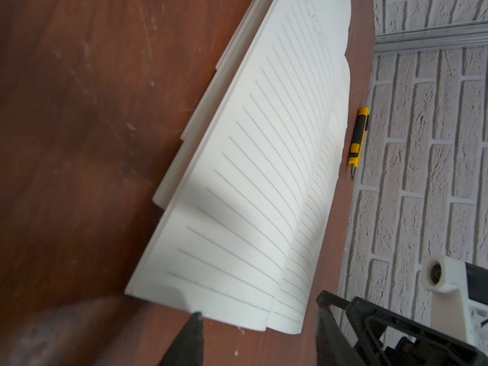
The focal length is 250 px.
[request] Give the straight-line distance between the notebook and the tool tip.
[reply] 5.7 cm
